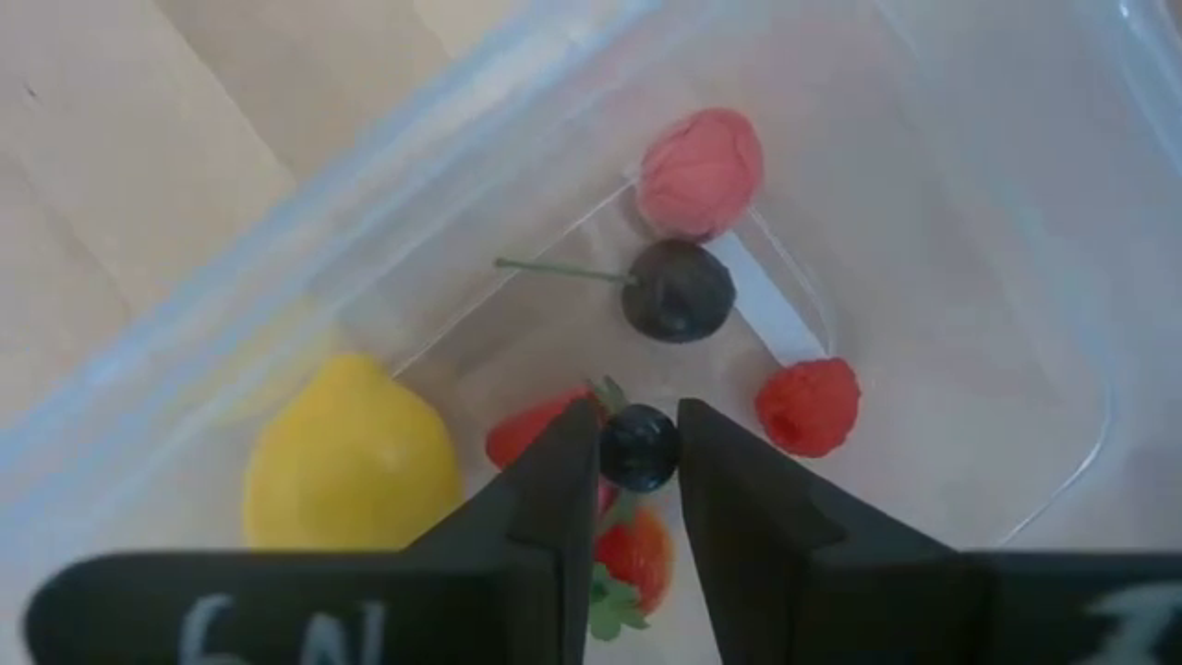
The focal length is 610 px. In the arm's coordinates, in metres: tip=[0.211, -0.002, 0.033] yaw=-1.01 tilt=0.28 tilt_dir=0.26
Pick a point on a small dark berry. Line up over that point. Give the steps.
Small dark berry: at (639, 444)
Going straight down, the gripper lands at: (652, 437)
Gap right in the image ~ -0.003 m
Gap up in the image ~ -0.001 m
Image right, in the arm's axes = (cos(yaw), sin(yaw)) = (cos(-1.01), sin(-1.01)) = (0.532, -0.847)
Image up, in the arm's axes = (-sin(yaw), cos(yaw)) = (0.847, 0.532)
Move = gap right * image right + gap up * image up = -0.003 * (0.532, -0.847) + (-0.001) * (0.847, 0.532) = (-0.002, 0.002) m
Target = tip + move = (0.211, -0.002) + (-0.002, 0.002) = (0.209, 0.000) m
Length of the move = sqrt((-0.002)**2 + 0.002**2) = 0.003 m
Lined up before the move (within 0.02 m)? 0.003 < 0.02, so yes
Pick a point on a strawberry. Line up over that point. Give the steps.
Strawberry: at (628, 553)
Going straight down, the gripper lands at: (652, 437)
Gap right in the image ~ 0.001 m
Gap up in the image ~ -0.035 m
Image right, in the arm's axes = (cos(yaw), sin(yaw)) = (cos(-1.01), sin(-1.01)) = (0.532, -0.847)
Image up, in the arm's axes = (-sin(yaw), cos(yaw)) = (0.847, 0.532)
Move = gap right * image right + gap up * image up = 0.001 * (0.532, -0.847) + (-0.035) * (0.847, 0.532) = (-0.029, -0.019) m
Target = tip + move = (0.211, -0.002) + (-0.029, -0.019) = (0.182, -0.021) m
Length of the move = sqrt((-0.029)**2 + (-0.019)**2) = 0.035 m
Lined up before the move (within 0.02 m)? 0.035 >= 0.02, so no
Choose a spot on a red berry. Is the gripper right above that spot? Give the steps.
Red berry: at (809, 407)
Going straight down, the gripper lands at: (652, 437)
Gap right in the image ~ 0.045 m
Gap up in the image ~ -0.002 m
Image right, in the arm's axes = (cos(yaw), sin(yaw)) = (cos(-1.01), sin(-1.01)) = (0.532, -0.847)
Image up, in the arm's axes = (-sin(yaw), cos(yaw)) = (0.847, 0.532)
Move = gap right * image right + gap up * image up = 0.045 * (0.532, -0.847) + (-0.002) * (0.847, 0.532) = (0.022, -0.039) m
Target = tip + move = (0.211, -0.002) + (0.022, -0.039) = (0.233, -0.041) m
Length of the move = sqrt(0.022**2 + (-0.039)**2) = 0.045 m
Lined up (within 0.02 m)? 0.045 >= 0.02, so no
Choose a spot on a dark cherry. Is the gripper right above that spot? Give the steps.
Dark cherry: at (678, 292)
Going straight down, the gripper lands at: (652, 437)
Gap right in the image ~ 0.011 m
Gap up in the image ~ 0.025 m
Image right, in the arm's axes = (cos(yaw), sin(yaw)) = (cos(-1.01), sin(-1.01)) = (0.532, -0.847)
Image up, in the arm's axes = (-sin(yaw), cos(yaw)) = (0.847, 0.532)
Move = gap right * image right + gap up * image up = 0.011 * (0.532, -0.847) + 0.025 * (0.847, 0.532) = (0.027, 0.004) m
Target = tip + move = (0.211, -0.002) + (0.027, 0.004) = (0.238, 0.002) m
Length of the move = sqrt(0.027**2 + 0.004**2) = 0.027 m
Lined up (within 0.02 m)? 0.027 >= 0.02, so no
